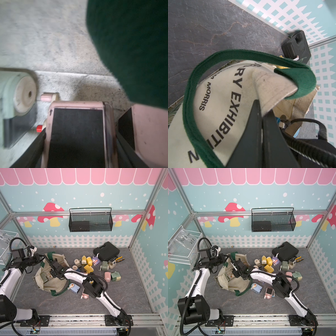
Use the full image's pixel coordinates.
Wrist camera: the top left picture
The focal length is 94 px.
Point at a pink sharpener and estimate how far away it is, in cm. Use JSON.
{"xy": [77, 105], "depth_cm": 7.5}
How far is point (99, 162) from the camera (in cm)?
6.3
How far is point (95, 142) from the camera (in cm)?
6.6
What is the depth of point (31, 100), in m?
0.134
